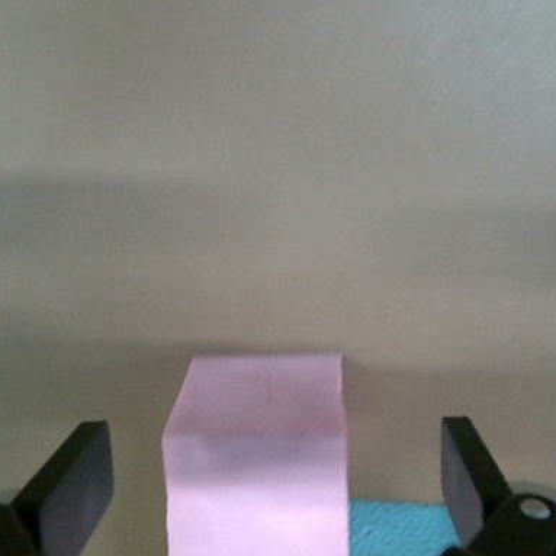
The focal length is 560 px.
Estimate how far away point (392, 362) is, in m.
0.24
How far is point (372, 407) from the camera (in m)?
0.25
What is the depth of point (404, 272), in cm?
23.4
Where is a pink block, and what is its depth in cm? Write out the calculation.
Position in the image: (256, 433)
Edge pixels: (164, 461), (346, 461)
Apparent size = 346 − 164 = 182 px
Actual size ≈ 6.0 cm
Depth = focal length × actual size ÷ apparent size = 560 × 6.0 ÷ 182 = 18.5 cm
